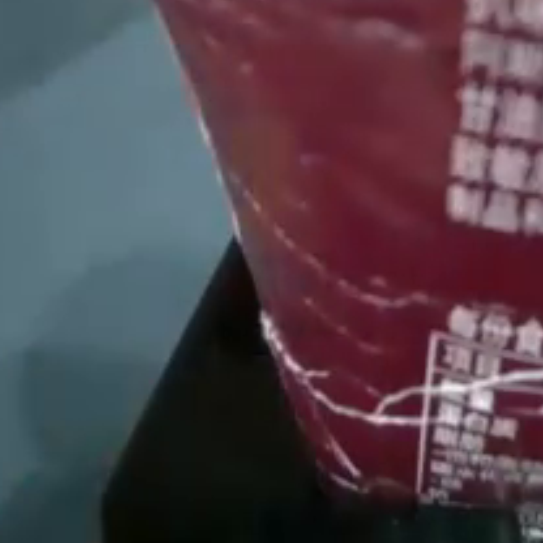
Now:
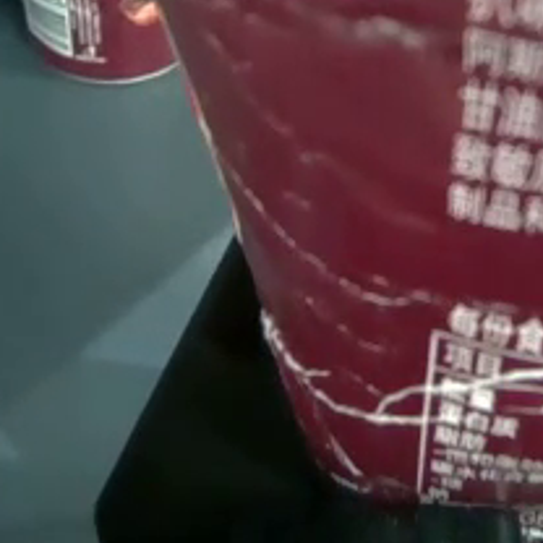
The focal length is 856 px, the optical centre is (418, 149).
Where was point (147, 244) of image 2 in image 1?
[85, 17]
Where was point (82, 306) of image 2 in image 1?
[24, 59]
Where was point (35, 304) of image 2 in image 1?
out of view
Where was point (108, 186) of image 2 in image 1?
out of view
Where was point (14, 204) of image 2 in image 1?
out of view
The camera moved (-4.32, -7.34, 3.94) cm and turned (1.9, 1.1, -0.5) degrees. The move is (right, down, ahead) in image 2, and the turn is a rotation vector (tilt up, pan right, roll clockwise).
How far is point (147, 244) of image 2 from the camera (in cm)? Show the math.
Same point in image 1: (85, 17)
Lens distortion: small
Without the rotation = (85, 17) rotated by (-1.9, -1.1, 0.5) degrees = (69, 42)
Shift in y = 42 − 244 = -202 px
Pixels from centre = 42 − 149 = -107 px
Depth = (focal length × move down − pixels from centre × move ahead) / shift = (856 × (-7.34) − (-107) × 3.94) / (-202) = (-6283.04 − (-421.58)) / (-202) = -5861.46 / (-202) = 29.0 cm
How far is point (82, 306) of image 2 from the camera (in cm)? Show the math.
Same point in image 1: (24, 59)
Lens distortion: small
Without the rotation = (24, 59) rotated by (-1.9, -1.1, 0.5) degrees = (6, 83)
Shift in y = 83 − 306 = -223 px
Pixels from centre = 83 − 149 = -66 px
Depth = (focal length × move down − pixels from centre × move ahead) / shift = (856 × (-7.34) − (-66) × 3.94) / (-223) = (-6283.04 − (-260.04)) / (-223) = -6023 / (-223) = 27.0 cm
